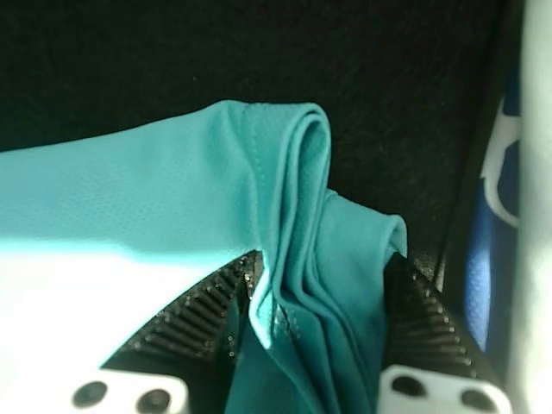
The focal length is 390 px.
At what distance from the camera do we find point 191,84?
11.6 centimetres

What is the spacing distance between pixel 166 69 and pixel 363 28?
0.057 metres

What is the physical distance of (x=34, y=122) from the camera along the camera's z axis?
0.123 m

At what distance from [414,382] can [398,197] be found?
0.058m

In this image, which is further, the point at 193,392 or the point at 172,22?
the point at 172,22

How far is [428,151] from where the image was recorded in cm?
11.6

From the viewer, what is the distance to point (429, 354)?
0.286 ft

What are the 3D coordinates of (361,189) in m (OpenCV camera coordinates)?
(0.028, -0.004, 0.120)

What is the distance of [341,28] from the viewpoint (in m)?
0.108

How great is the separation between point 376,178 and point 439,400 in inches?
2.51

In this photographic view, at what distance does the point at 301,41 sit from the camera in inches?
4.34

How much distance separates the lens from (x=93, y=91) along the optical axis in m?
0.119

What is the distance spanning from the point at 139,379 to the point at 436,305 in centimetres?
7.3

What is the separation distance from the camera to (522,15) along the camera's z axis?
10.0cm

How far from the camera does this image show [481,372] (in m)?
0.083

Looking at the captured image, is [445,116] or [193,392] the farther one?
[445,116]

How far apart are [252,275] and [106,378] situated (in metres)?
0.051

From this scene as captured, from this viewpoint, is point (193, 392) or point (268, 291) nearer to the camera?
point (193, 392)

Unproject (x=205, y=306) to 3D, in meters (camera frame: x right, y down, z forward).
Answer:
(-0.017, 0.028, 0.104)

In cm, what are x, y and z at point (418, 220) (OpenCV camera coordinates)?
(4.6, 0.6, 12.3)

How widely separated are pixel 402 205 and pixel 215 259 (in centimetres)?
6.1
